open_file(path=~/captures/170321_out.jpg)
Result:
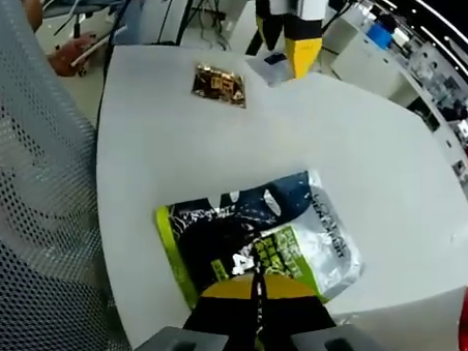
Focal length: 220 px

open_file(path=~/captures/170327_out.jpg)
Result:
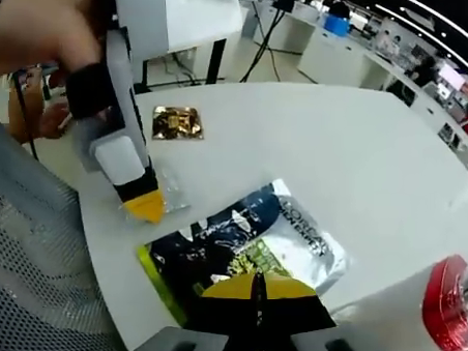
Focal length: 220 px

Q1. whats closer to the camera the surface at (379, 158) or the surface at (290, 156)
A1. surface at (290, 156)

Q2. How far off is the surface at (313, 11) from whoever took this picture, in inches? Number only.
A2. 93.5

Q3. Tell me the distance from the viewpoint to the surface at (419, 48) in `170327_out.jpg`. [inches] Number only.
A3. 121.6

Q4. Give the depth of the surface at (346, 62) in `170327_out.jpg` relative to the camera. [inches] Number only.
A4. 82.8

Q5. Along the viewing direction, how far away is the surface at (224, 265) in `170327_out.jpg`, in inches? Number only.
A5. 6.3

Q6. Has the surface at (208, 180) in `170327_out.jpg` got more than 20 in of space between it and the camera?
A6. no

